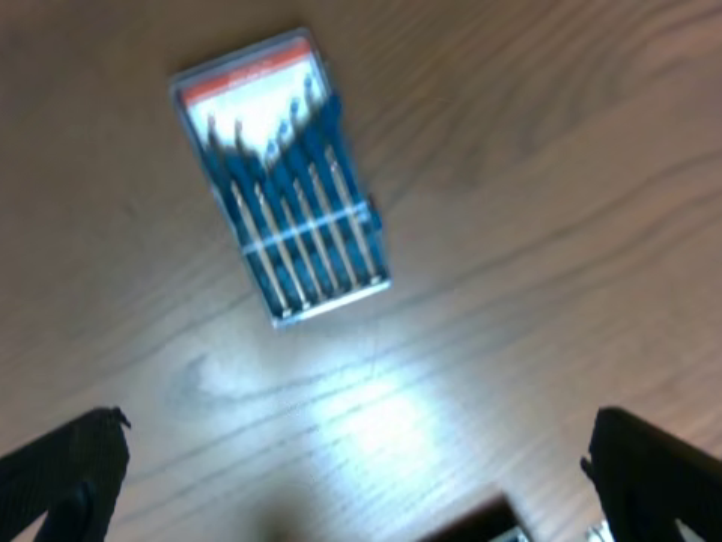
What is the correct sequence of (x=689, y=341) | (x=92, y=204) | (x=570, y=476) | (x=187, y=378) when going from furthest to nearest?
(x=570, y=476) → (x=689, y=341) → (x=187, y=378) → (x=92, y=204)

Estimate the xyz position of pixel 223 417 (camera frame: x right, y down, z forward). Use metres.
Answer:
(-0.082, 0.087, 0.290)

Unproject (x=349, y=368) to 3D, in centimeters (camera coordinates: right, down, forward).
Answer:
(-0.7, 5.7, 29.0)

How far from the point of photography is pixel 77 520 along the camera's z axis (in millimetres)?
82

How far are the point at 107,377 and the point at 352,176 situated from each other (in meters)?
0.18

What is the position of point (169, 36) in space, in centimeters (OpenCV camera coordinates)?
(-9.0, -11.0, 22.6)

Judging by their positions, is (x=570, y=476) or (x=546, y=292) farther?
(x=570, y=476)

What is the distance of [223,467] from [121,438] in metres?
0.23

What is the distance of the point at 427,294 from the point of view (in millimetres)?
282

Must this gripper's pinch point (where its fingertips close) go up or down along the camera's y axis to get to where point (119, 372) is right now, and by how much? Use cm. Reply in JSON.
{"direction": "down", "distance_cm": 2.3}

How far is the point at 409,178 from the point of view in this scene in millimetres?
260

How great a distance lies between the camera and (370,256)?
26.1 centimetres

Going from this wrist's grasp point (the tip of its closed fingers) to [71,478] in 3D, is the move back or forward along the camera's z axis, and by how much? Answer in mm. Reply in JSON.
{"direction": "back", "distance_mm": 17}

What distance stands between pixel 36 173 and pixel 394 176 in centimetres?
17.9

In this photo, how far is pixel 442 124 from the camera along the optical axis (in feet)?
0.83

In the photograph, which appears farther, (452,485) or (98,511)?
(452,485)

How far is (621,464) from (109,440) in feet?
0.30

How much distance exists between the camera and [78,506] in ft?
0.27

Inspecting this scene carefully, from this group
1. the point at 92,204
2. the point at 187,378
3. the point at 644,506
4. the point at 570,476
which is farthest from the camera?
the point at 570,476

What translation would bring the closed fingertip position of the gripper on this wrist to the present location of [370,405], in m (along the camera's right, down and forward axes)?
(0.008, 0.048, 0.205)

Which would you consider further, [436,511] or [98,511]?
[436,511]

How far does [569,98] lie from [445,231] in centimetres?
9.4

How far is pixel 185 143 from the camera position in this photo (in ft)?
0.79

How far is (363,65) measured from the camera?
24.0 centimetres

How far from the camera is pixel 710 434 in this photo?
0.34m

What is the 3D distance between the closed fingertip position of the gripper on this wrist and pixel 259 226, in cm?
17.2

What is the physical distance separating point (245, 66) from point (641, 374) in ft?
0.99
